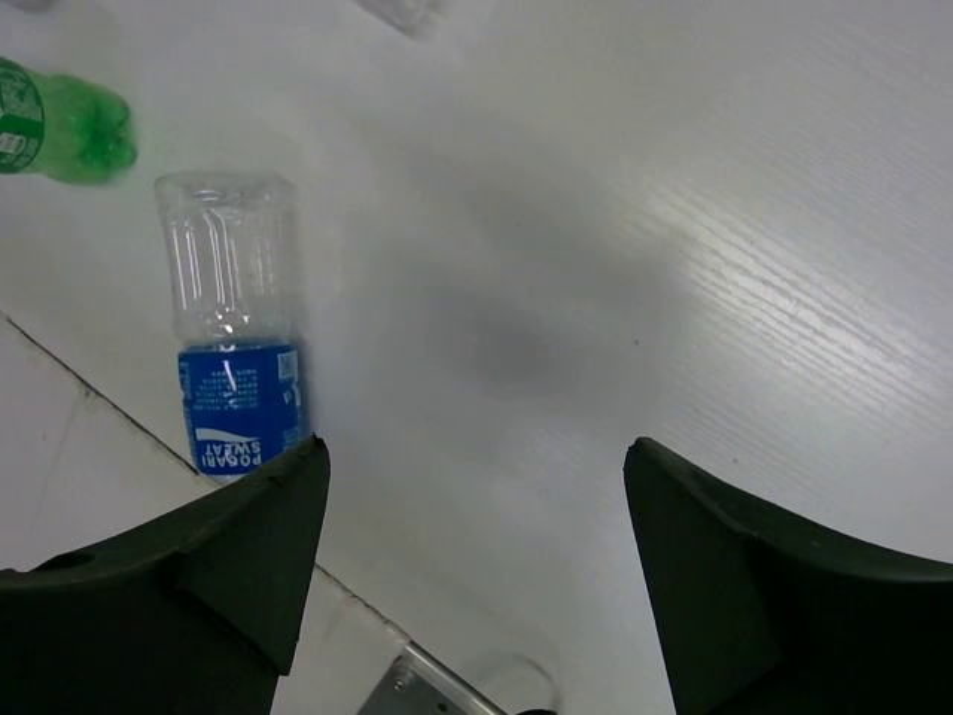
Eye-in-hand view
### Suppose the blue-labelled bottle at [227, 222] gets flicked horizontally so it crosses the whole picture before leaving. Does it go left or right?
Right

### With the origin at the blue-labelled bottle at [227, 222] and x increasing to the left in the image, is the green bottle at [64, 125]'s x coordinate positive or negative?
Positive

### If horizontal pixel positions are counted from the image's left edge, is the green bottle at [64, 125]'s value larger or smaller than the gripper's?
Smaller

